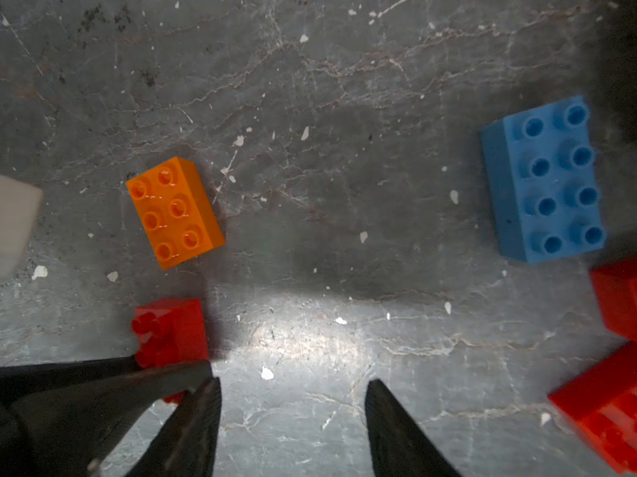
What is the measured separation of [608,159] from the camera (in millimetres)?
146

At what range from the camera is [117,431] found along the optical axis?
3.98 inches

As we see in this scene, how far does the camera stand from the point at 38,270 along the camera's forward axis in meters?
0.159

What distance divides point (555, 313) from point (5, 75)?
0.339 meters

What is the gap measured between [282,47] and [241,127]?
0.044 metres

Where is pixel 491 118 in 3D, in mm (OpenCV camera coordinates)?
(87, -57, 143)

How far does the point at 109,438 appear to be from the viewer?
9.7cm

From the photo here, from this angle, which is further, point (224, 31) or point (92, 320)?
point (92, 320)

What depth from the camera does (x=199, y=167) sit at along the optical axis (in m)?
0.149

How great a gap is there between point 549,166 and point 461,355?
0.322ft

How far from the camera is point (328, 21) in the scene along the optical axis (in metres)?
0.139

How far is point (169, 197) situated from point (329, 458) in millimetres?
172

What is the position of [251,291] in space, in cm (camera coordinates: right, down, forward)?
(-4.0, 2.9, 15.6)

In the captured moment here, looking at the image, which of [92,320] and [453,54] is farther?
[92,320]

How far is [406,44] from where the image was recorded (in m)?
0.140

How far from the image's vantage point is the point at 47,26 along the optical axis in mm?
143

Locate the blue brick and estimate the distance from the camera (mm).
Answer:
[544, 182], 128 mm
